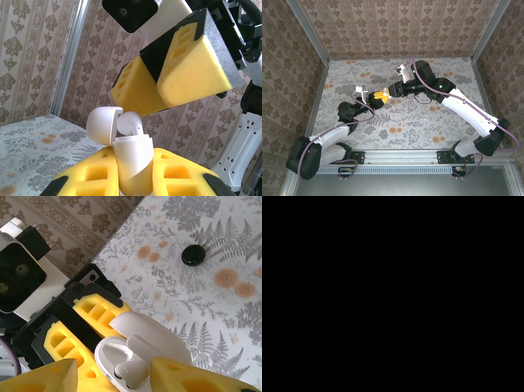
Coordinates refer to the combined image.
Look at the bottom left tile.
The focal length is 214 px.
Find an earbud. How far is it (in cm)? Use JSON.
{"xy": [132, 371], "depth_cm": 9.8}
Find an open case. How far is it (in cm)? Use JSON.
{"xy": [153, 330], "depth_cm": 10.1}
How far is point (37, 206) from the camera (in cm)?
58.3
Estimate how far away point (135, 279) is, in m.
0.539
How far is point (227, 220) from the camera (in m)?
0.445
